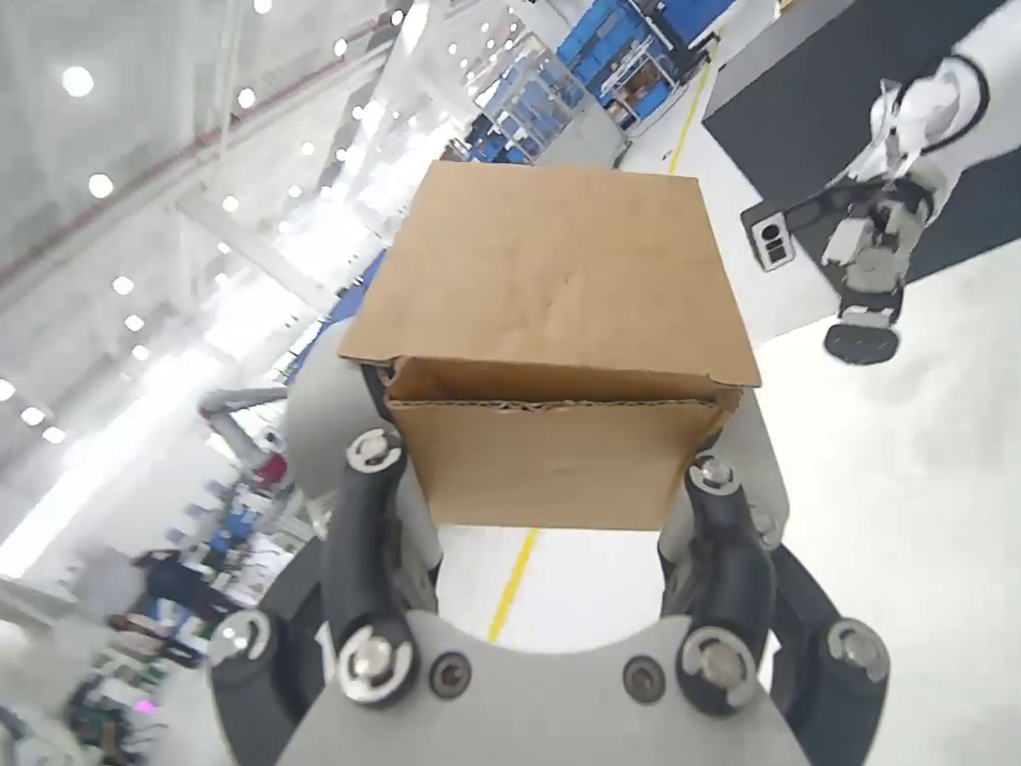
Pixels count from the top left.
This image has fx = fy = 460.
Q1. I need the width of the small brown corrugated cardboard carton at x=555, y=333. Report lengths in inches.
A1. 3.3 in

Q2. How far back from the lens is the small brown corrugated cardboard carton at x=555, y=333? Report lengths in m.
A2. 0.094 m

